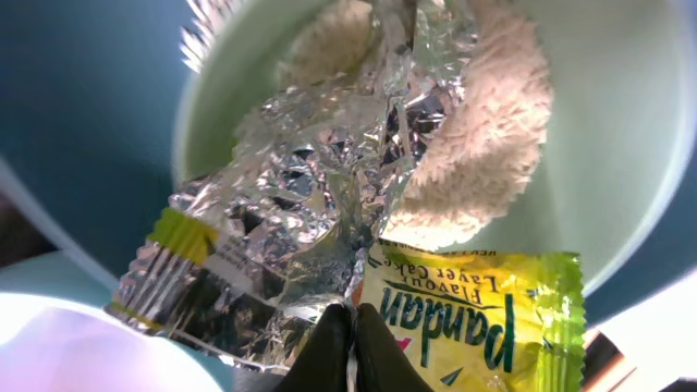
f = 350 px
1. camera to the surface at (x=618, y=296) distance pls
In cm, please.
11.5 centimeters.
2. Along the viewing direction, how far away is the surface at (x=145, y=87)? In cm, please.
9.8 centimeters.
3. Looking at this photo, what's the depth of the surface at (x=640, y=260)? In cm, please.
11.3 centimeters.
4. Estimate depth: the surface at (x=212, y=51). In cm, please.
10.2 centimeters.
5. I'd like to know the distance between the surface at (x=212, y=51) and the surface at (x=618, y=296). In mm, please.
148 millimeters.
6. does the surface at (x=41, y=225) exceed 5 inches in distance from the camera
No.
